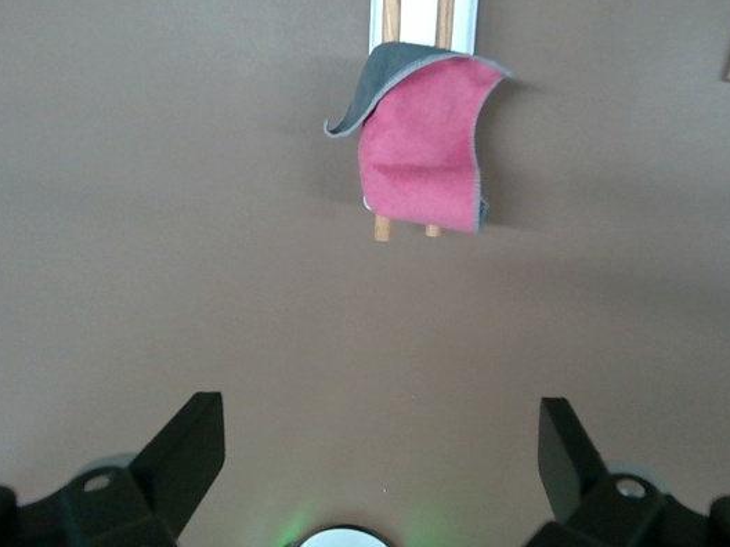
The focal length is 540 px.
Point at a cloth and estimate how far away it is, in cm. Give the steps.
Pixel: (419, 98)
Endpoints: (397, 218), (426, 46)
Span in the image = sqrt((426 - 397)^2 + (218 - 46)^2) = 174 px
True span: about 14.0 cm
Distance from the camera = focal length * true span / span in the image = 540 * 14.0 / 174 = 43.4 cm
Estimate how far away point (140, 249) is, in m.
0.626
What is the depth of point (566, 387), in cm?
62.3
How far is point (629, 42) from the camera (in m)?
0.534
